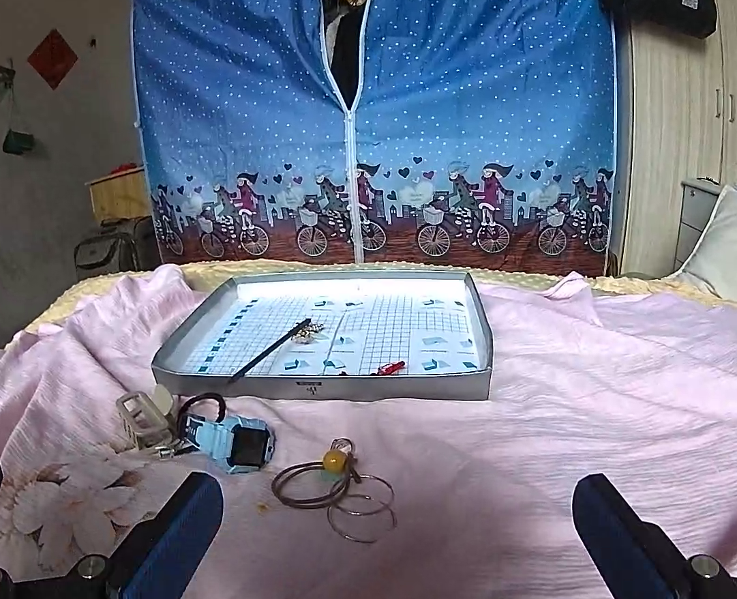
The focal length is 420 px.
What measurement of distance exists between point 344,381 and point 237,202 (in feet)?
3.465

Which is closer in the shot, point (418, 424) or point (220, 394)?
point (418, 424)

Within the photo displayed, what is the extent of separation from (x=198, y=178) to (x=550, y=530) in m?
1.358

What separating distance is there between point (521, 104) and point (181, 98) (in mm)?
1039

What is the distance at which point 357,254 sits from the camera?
1264 mm

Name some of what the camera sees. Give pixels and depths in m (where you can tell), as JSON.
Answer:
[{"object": "shallow grey tray", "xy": [330, 389], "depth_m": 0.368}, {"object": "black hair stick", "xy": [267, 351]}, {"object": "small red clip", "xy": [389, 368]}, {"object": "yellow bead", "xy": [334, 462], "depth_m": 0.285}, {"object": "light-blue watch", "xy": [238, 442], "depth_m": 0.286}]

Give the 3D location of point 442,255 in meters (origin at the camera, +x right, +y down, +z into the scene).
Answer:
(0.213, -0.131, 1.212)

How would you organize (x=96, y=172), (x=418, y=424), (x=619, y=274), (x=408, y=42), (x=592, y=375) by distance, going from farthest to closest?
1. (x=96, y=172)
2. (x=619, y=274)
3. (x=408, y=42)
4. (x=592, y=375)
5. (x=418, y=424)

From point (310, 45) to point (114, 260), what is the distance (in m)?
0.990

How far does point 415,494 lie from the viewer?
258 mm

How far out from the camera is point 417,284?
578 mm

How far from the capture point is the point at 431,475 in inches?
10.76

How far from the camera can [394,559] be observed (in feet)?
0.676

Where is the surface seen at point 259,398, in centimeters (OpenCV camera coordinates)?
(-10.5, 9.1, 38.2)

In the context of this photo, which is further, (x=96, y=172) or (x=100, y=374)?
(x=96, y=172)

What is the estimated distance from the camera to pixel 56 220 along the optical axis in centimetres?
196.6

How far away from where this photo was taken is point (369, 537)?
226 mm

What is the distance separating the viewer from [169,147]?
1.241 meters
